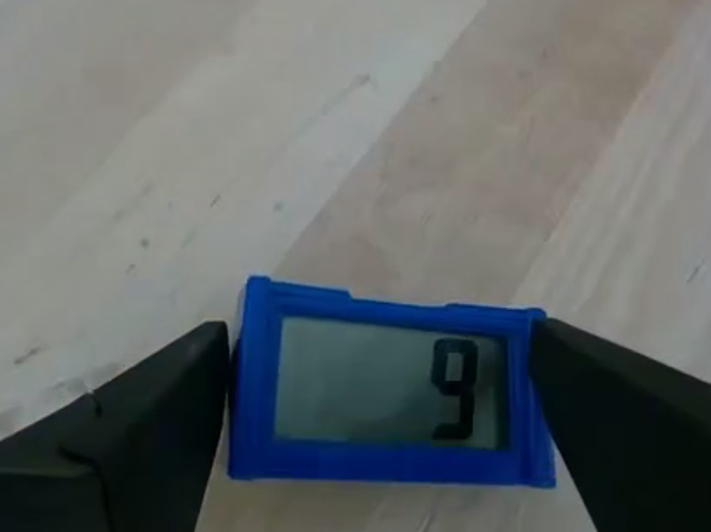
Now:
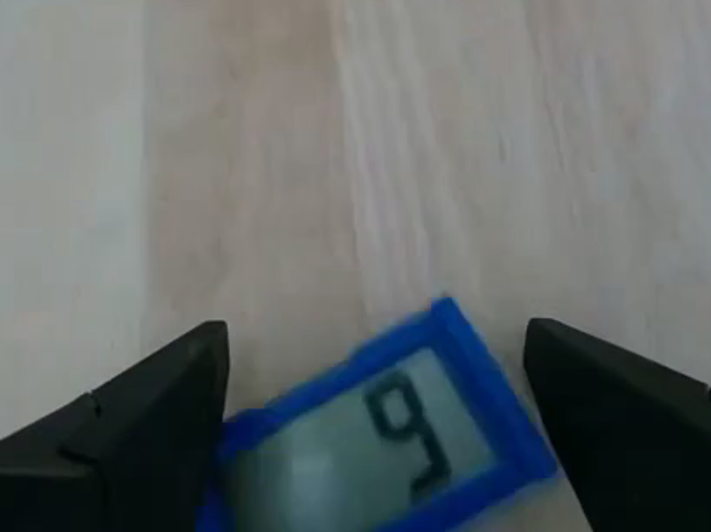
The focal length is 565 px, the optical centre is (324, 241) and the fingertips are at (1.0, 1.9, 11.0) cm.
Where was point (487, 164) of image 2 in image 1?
[677, 275]
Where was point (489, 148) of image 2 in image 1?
[688, 265]
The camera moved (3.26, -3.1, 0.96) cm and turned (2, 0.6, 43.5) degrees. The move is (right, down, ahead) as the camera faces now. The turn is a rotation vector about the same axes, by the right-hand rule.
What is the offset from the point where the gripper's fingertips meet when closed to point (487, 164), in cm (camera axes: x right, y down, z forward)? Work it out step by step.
In image 1: (677, 275)
Lens distortion: small
With the camera's turn undone = (677, 275) rotated by (-2, -0.6, -43.5) degrees = (602, 45)
Parallax in y = 45 − 164 = -119 px
Pixels from centre = 45 − 241 = -196 px
Depth = (focal length × move down − pixels from centre × move ahead) / parallax = (565 × (-3.1) − (-196) × 0.96) / (-119) = (-1751.5 − (-188.16)) / (-119) = -1563.34 / (-119) = 13.1 cm
Right of the camera = (x − centre x) × depth / focal length = (487 − 324) × 13.1 / 565 = 3.8 cm
Down from the camera = (y − centre y) × depth / focal length = (164 − 241) × 13.1 / 565 = -1.8 cm
Offset = (right, down, depth) − fingertips = (3.8, -1.8, 13.1) − (1.0, 1.9, 11.0) = (2.8, -3.7, 2.1) cm
Between the fingers? no
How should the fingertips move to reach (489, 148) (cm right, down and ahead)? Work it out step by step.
In image 1: (688, 265)
Lens distortion: small
With the camera's turn undone = (688, 265) rotated by (-2, -0.6, -43.5) degrees = (603, 31)
Parallax in y = 31 − 148 = -117 px
Pixels from centre = 31 − 241 = -210 px
Depth = (focal length × move down − pixels from centre × move ahead) / parallax = (565 × (-3.1) − (-210) × 0.96) / (-117) = (-1751.5 − (-201.6)) / (-117) = -1549.9 / (-117) = 13.2 cm
Right of the camera = (x − centre x) × depth / focal length = (489 − 324) × 13.2 / 565 = 3.9 cm
Down from the camera = (y − centre y) × depth / focal length = (148 − 241) × 13.2 / 565 = -2.2 cm
Offset = (right, down, depth) − fingertips = (3.9, -2.2, 13.2) − (1.0, 1.9, 11.0) = (2.9, -4.1, 2.2) cm
Between the fingers? no
